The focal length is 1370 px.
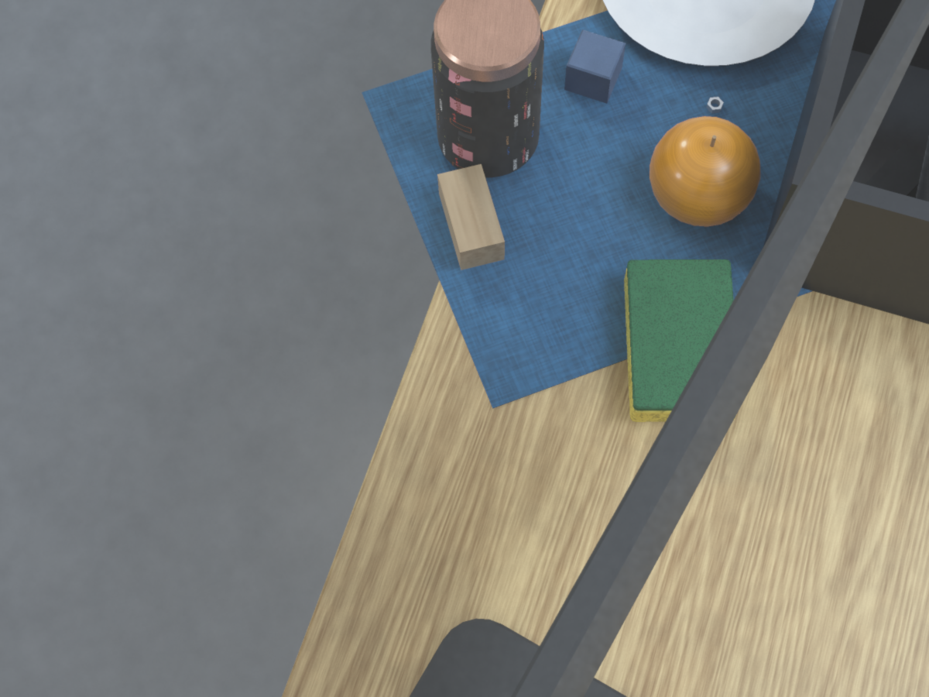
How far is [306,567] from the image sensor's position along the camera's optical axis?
1.681m

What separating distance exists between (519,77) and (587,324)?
0.165 metres

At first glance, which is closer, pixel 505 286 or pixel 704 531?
pixel 704 531

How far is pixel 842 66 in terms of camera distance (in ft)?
2.665

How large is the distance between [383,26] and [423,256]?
377mm

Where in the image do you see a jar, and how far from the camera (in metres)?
[488,83], 0.822 metres

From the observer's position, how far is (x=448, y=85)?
0.834 metres

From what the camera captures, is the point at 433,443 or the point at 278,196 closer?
the point at 433,443

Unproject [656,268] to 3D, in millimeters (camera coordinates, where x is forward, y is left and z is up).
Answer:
(867, -122, 51)

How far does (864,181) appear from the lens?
36.02 inches

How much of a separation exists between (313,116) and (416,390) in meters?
1.131

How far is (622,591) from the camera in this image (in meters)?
0.427

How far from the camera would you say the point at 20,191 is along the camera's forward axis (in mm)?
1892

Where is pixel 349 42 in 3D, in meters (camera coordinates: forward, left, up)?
(1.974, 0.166, 0.440)

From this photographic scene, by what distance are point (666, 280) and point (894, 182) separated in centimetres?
17.2

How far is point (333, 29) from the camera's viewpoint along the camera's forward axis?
1.984 meters

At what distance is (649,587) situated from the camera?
818 millimetres

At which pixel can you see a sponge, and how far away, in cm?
[670, 327], 85.1 cm

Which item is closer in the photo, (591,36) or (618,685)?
(618,685)
